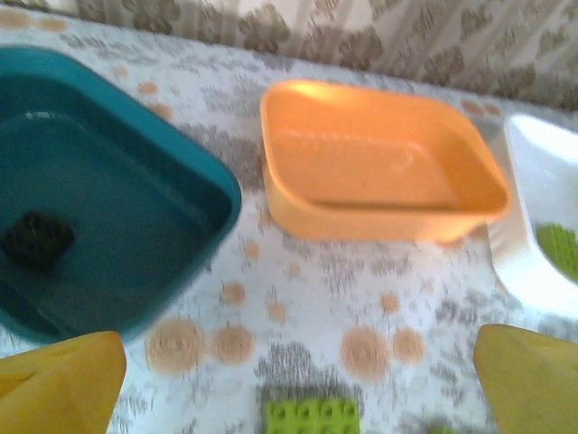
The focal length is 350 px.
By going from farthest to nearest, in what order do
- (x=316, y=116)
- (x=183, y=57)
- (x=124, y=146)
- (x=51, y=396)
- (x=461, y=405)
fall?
(x=183, y=57)
(x=316, y=116)
(x=124, y=146)
(x=461, y=405)
(x=51, y=396)

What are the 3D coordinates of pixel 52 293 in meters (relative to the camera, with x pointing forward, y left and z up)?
(0.246, 0.169, -0.054)

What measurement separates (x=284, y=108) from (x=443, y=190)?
8.13 inches

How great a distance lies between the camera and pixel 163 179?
31.1cm

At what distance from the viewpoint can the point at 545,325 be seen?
34.6cm

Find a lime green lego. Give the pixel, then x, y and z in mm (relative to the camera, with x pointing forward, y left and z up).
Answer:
(312, 417), at (229, -13, -131)

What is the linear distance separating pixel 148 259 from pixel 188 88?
0.720 ft

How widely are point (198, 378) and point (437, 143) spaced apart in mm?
359

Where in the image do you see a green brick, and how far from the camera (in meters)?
(560, 249), 0.378 meters

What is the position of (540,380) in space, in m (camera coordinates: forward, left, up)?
(0.070, -0.050, -0.032)

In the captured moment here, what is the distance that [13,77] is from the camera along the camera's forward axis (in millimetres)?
288

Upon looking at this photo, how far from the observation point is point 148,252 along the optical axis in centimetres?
28.0

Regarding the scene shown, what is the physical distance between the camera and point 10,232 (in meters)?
0.241

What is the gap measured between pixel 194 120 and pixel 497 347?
356mm

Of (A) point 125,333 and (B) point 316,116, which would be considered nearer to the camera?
(A) point 125,333

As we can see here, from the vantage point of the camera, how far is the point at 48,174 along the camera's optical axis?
293mm

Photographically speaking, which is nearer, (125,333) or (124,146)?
(125,333)

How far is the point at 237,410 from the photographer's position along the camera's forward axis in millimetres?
239

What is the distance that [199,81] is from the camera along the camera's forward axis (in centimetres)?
41.1
